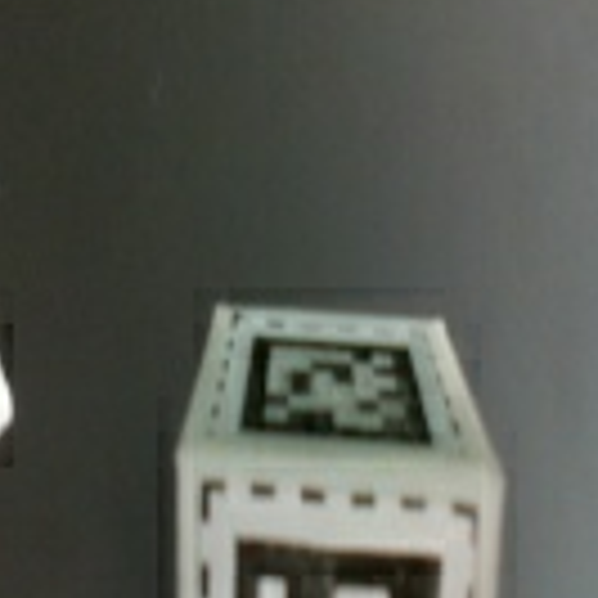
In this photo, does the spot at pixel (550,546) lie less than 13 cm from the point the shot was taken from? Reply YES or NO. NO
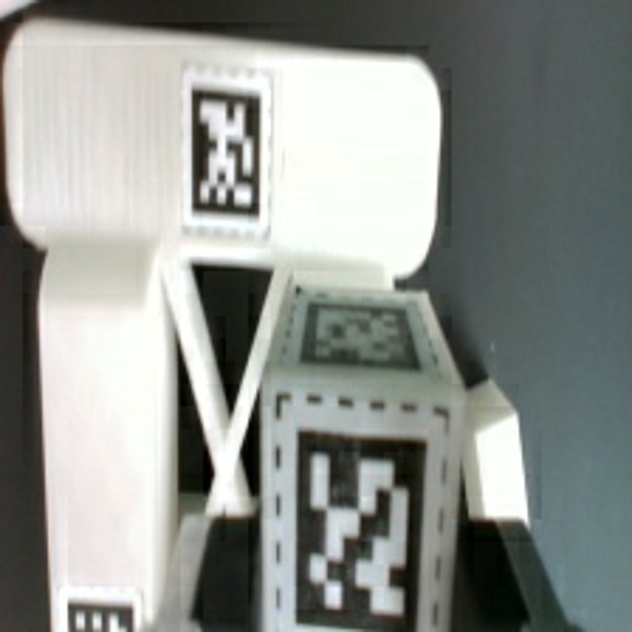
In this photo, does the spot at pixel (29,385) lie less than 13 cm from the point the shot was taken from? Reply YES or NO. NO
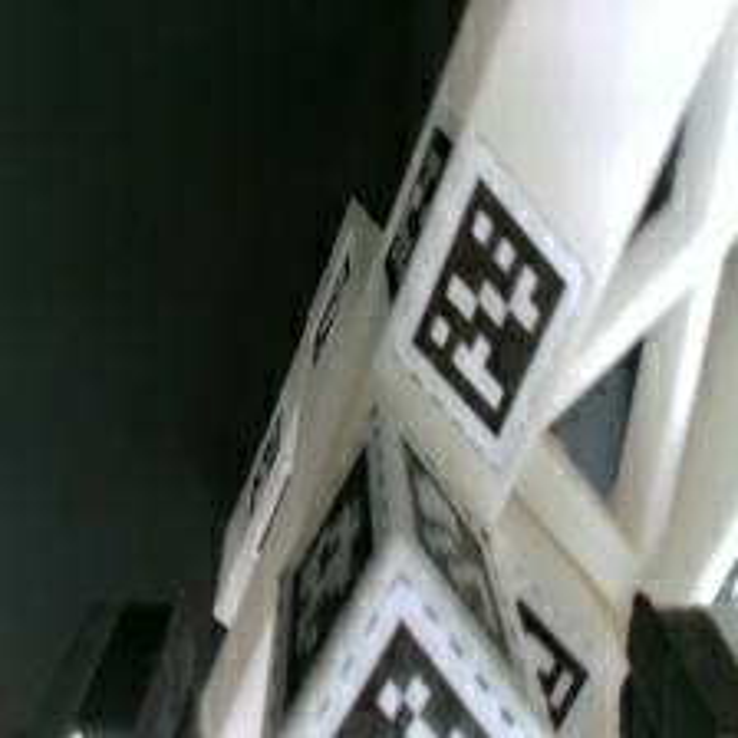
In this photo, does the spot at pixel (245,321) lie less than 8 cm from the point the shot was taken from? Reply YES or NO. NO
